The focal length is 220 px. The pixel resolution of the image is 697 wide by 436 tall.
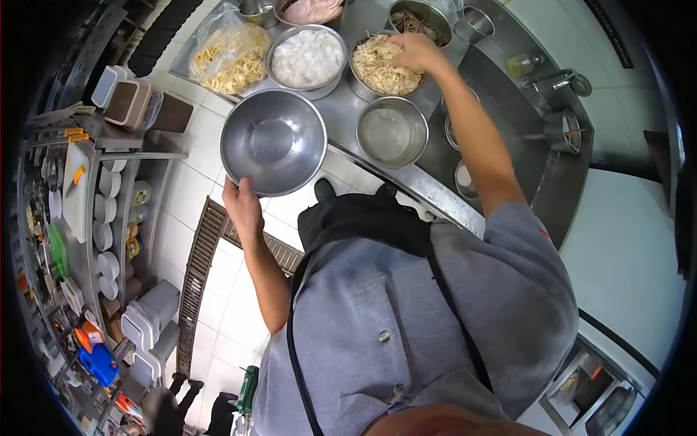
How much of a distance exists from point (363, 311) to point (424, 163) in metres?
0.70

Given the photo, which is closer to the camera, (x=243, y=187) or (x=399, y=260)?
(x=399, y=260)

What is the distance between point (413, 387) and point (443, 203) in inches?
21.20

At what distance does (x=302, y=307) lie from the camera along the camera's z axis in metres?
0.25

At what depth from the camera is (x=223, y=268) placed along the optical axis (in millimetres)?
1398

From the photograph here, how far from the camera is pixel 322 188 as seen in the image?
50.66 inches

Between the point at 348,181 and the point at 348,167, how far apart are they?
0.11m

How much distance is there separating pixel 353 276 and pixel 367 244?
0.229ft

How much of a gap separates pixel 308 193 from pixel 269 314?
0.99 metres

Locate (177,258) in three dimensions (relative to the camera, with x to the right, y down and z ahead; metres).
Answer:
(-1.370, 0.269, 1.329)

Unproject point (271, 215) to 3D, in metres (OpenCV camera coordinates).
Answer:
(-0.507, -0.053, 1.328)

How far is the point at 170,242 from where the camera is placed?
4.203ft

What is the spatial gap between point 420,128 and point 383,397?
0.49 meters

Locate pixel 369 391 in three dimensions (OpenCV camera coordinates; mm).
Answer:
(14, 140, 148)

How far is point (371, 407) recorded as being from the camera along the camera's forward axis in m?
0.12

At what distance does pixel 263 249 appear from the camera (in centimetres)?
37.5

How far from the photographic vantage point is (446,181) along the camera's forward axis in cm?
75.1

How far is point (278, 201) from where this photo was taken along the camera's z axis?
4.333ft

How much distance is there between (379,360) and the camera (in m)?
0.16
